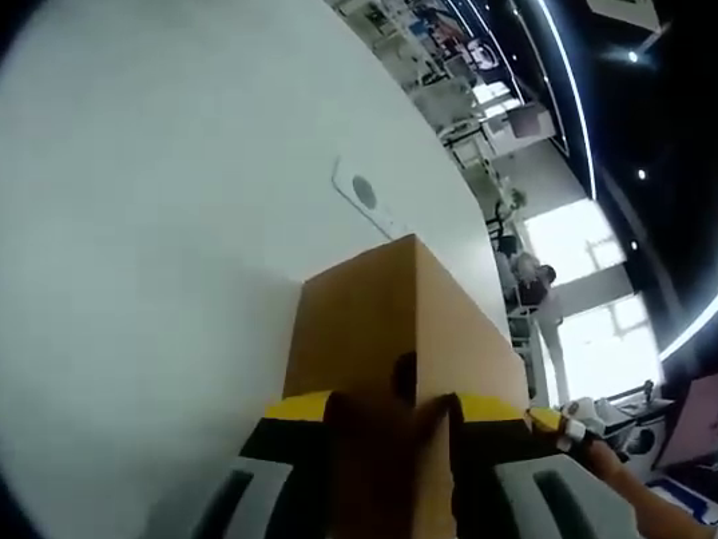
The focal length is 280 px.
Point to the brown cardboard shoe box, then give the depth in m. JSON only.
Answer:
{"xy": [392, 348], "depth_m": 0.116}

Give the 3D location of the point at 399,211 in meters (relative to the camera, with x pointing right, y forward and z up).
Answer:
(0.055, 0.382, 0.080)

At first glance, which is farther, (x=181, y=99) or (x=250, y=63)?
(x=250, y=63)

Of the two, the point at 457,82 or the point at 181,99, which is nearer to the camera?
the point at 181,99

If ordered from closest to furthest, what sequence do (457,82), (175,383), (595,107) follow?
(175,383) < (457,82) < (595,107)

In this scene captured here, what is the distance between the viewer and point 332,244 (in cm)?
24.6

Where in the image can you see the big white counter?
(145, 281)

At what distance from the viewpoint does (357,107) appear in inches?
15.42

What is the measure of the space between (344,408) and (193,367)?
0.269 feet

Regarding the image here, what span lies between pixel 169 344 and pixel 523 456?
6.16 inches

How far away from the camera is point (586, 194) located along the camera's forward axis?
14.393ft

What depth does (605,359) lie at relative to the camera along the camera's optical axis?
3164mm

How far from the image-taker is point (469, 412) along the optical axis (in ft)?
0.292

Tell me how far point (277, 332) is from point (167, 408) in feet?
0.287

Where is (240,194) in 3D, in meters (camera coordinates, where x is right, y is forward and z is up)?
(-0.085, 0.181, 0.052)

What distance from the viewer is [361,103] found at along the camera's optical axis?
411 millimetres

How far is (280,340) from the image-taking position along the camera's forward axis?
0.566 feet

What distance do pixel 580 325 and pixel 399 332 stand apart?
17.667ft

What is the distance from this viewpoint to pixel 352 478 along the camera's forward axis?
3.59 inches
